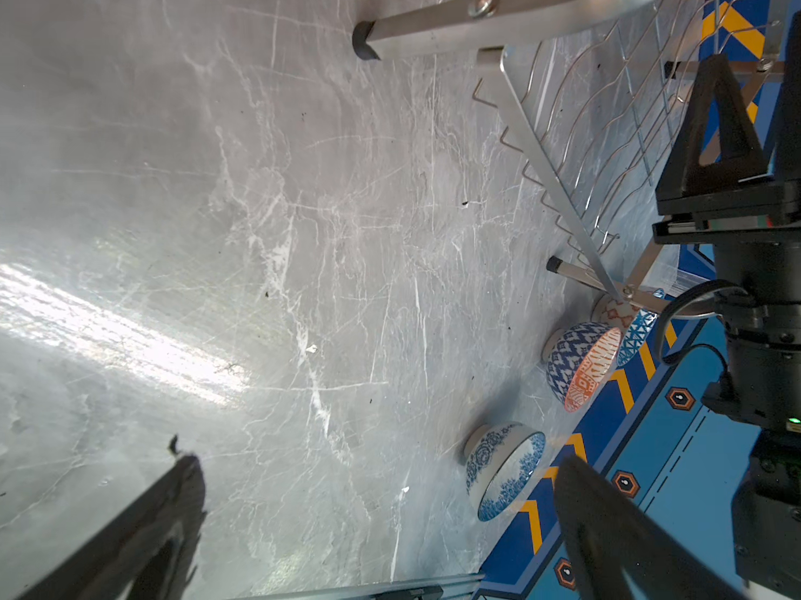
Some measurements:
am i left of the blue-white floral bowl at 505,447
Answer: yes
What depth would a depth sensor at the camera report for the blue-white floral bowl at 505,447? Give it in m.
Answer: 0.400 meters
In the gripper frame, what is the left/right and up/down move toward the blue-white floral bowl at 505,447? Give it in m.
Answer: right: 0.139 meters, down: 0.255 meters
